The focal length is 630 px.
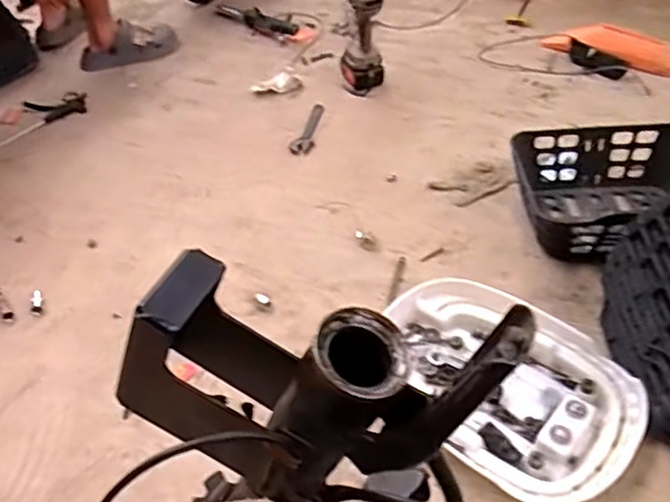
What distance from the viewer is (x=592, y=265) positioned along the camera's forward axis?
114.1 centimetres

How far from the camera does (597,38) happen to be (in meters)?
1.699

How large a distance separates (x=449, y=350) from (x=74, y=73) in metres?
1.428

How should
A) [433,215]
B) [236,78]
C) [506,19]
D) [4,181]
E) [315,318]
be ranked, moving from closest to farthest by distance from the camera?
[315,318] → [433,215] → [4,181] → [236,78] → [506,19]

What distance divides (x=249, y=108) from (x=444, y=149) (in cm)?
53.7

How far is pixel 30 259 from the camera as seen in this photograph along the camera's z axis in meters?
1.241

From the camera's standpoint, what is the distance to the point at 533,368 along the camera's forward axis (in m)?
0.977

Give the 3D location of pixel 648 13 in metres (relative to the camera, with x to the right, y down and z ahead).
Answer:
(0.917, -0.698, 1.923)

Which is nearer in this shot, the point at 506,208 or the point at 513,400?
the point at 513,400

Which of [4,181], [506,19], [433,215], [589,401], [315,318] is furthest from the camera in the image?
[506,19]

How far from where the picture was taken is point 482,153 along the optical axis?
55.59 inches

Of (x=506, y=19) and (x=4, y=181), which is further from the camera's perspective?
(x=506, y=19)

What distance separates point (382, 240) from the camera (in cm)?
120.9

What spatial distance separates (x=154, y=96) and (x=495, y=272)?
1.094 metres

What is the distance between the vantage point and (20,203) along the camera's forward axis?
4.605ft

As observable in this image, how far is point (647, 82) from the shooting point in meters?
1.613

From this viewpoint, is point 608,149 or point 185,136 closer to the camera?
point 608,149

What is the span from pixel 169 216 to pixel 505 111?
81.9 cm

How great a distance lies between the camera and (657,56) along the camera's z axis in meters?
1.637

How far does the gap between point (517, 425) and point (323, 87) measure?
1.090 m

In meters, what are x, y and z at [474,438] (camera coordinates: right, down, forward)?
(0.184, 0.249, 0.853)

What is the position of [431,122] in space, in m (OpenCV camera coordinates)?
(0.229, -0.306, 1.528)

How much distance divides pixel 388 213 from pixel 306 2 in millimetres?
1287
